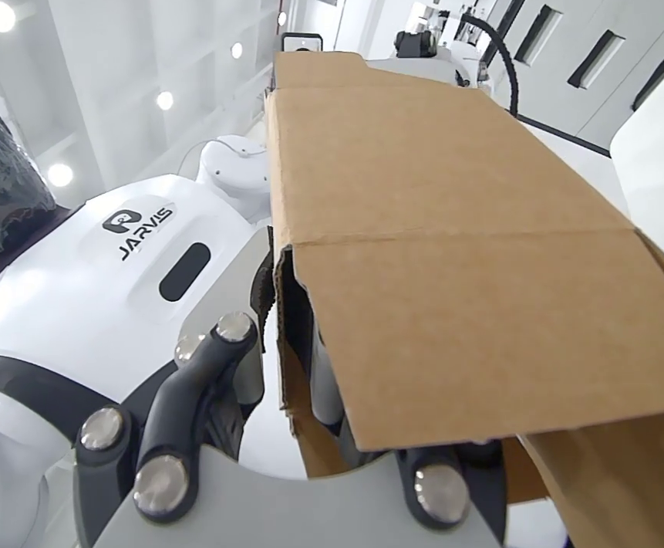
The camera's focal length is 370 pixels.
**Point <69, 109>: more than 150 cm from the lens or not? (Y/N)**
Y

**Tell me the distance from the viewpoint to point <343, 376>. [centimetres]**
7.0 cm

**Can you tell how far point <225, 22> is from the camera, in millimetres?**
5470 mm

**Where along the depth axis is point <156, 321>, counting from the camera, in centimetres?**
31.0 cm

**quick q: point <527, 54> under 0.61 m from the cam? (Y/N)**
N

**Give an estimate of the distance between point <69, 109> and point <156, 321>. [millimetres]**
4554 mm

